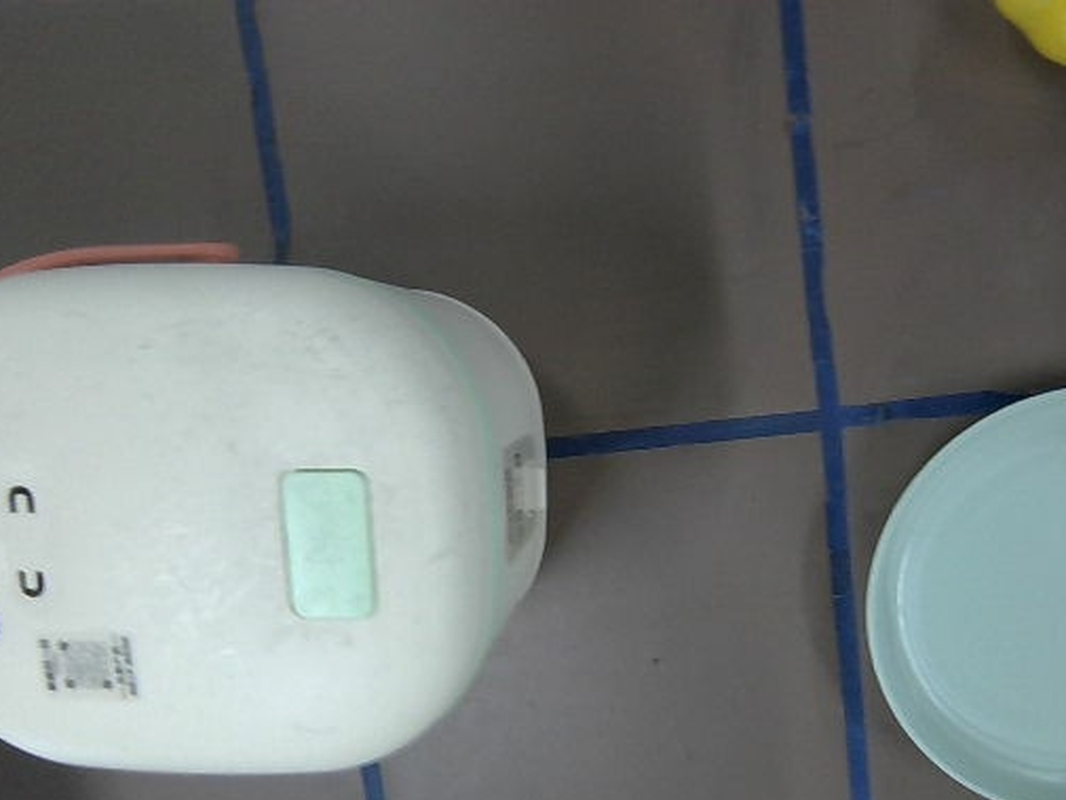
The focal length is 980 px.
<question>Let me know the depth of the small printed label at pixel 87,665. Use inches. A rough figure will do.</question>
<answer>12 inches from the camera.</answer>
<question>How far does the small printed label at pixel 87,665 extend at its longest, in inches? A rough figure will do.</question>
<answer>It's 1 inch long.</answer>
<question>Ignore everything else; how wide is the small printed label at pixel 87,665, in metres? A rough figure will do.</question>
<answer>Best guess: 0.02 metres.</answer>
